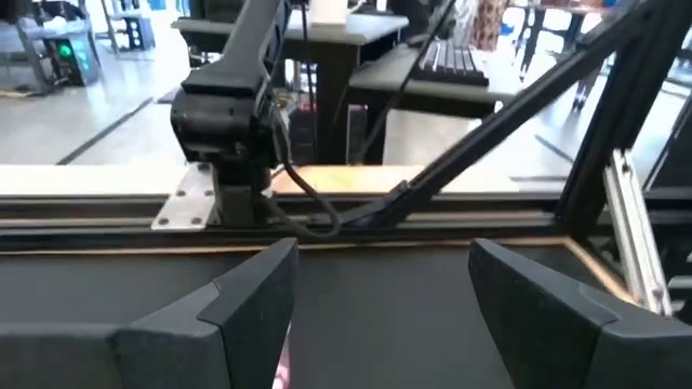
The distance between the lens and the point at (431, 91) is 70.9 cm.
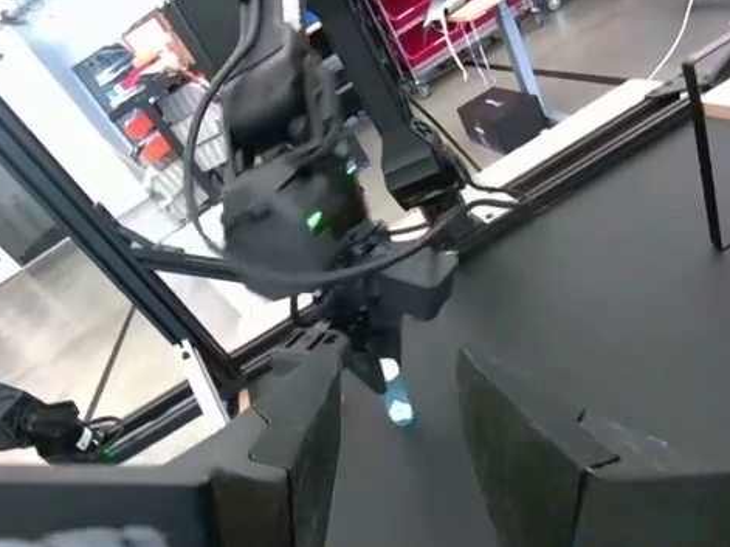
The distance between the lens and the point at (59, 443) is 63.0 cm.
